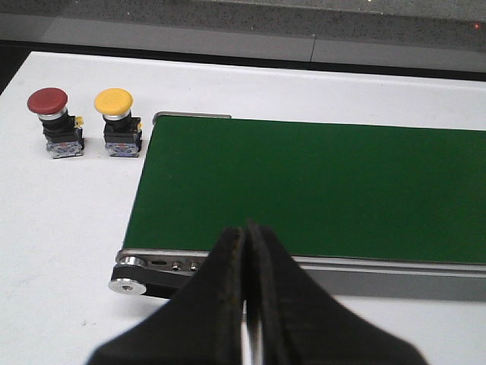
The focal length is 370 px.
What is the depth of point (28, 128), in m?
0.45
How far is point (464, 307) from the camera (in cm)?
33.8
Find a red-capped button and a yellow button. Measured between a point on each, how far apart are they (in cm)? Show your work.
Red-capped button: at (48, 100), depth ~ 37.7 cm
Yellow button: at (112, 102), depth ~ 38.2 cm
Gap across the image ~ 6.2 cm
Depth gap = 38.2 - 37.7 = 0.5 cm
Distance = sqrt(gap across the image**2 + depth gap**2) = sqrt(6.2**2 + 0.5**2) = 6.2 cm
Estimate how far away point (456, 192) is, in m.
0.34
